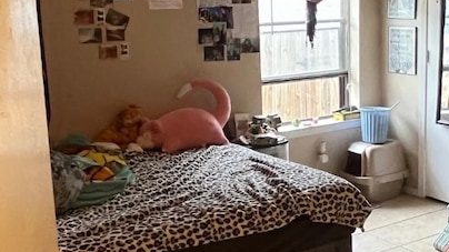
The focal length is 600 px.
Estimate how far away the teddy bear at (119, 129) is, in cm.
376.0
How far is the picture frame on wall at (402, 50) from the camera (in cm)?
482.0
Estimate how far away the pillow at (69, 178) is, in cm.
271.3
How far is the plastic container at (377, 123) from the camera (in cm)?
485.2
